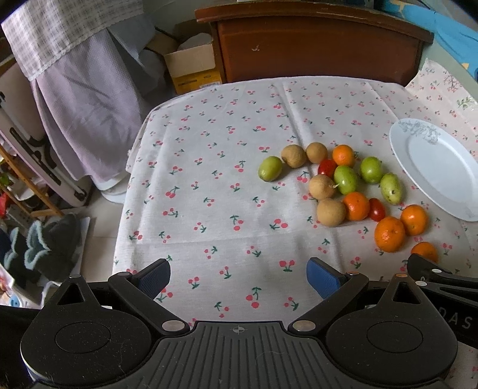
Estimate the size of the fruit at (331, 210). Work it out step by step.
Actual size ~ 2.8 cm
Edge pixels: (331, 198), (331, 227)
Size in the image = 227 - 198 = 29 px
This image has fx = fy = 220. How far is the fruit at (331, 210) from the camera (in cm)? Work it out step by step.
Depth = focal length * actual size / size in the image = 220 * 2.8 / 29 = 21.2 cm
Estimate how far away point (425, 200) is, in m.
0.210
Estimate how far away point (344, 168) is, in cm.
22.4
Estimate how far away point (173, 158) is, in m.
0.296
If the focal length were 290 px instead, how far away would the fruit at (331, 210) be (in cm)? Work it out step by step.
Depth = focal length * actual size / size in the image = 290 * 2.8 / 29 = 28.0 cm
